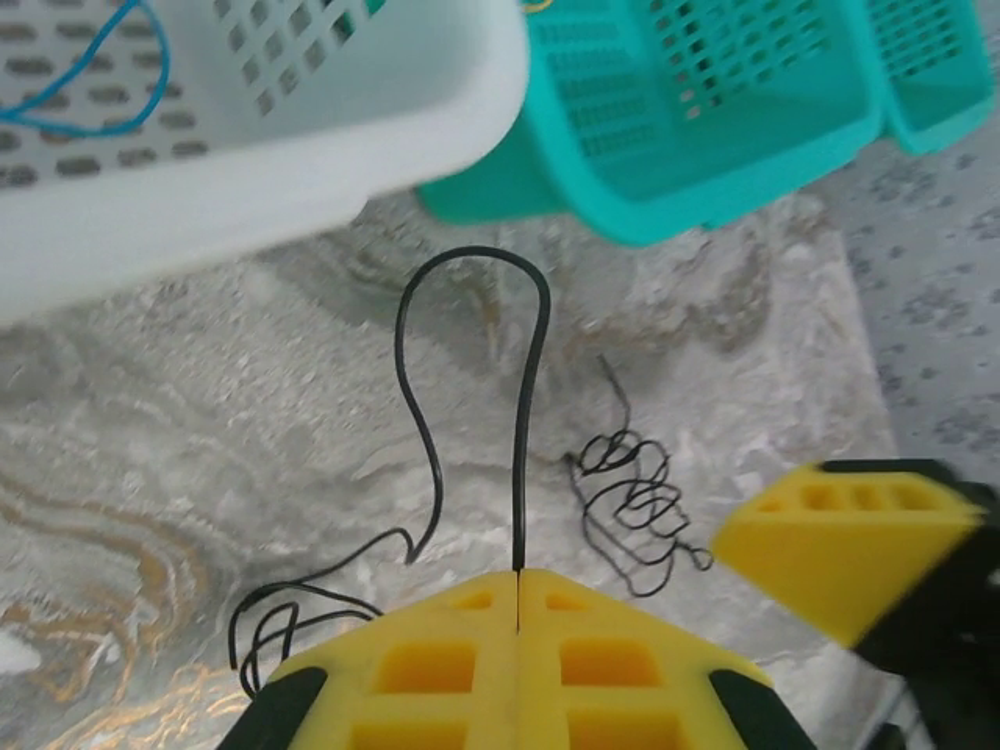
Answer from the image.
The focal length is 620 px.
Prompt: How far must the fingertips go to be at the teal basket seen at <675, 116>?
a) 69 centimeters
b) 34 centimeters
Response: b

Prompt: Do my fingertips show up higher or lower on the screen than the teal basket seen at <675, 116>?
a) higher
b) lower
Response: b

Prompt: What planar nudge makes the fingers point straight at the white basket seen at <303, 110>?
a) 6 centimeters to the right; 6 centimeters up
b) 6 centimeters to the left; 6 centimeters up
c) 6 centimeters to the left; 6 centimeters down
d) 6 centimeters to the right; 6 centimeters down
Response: b

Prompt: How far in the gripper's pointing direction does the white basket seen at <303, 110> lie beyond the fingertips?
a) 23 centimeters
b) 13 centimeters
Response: b

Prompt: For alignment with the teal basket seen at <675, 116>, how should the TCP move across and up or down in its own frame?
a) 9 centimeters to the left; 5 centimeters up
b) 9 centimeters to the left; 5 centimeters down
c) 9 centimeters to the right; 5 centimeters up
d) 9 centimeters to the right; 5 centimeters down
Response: c

